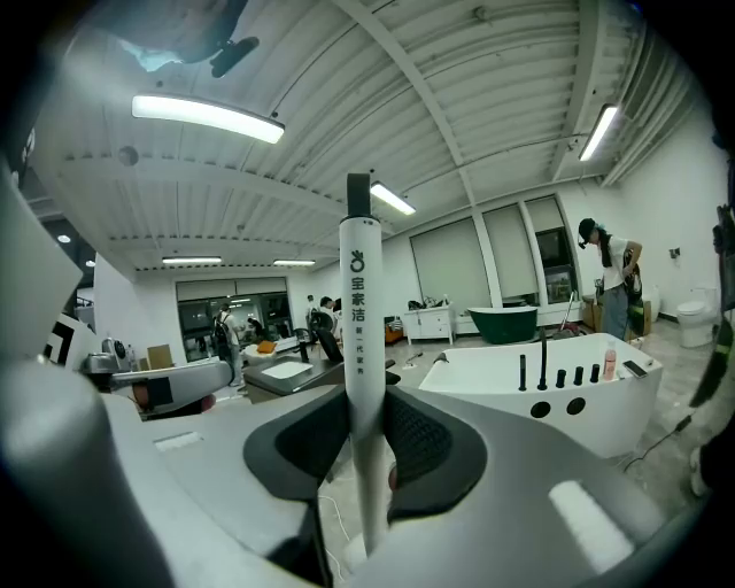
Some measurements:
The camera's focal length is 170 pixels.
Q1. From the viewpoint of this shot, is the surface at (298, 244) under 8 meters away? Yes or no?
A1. yes

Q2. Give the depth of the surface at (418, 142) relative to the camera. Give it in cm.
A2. 153.6 centimeters

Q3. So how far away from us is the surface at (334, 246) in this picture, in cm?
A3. 451.2 centimeters

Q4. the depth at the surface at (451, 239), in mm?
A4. 3413 millimeters

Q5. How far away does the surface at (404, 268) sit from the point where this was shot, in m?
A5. 4.087 meters

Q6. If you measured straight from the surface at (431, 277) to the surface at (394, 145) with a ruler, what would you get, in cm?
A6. 279.9 centimeters

